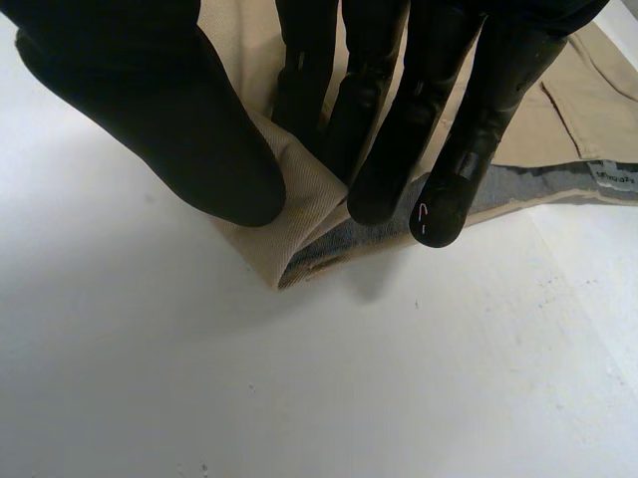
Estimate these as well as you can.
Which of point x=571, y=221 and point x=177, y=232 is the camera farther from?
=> point x=571, y=221
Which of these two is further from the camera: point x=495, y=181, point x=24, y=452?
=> point x=495, y=181
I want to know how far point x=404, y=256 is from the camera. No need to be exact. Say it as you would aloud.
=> six inches
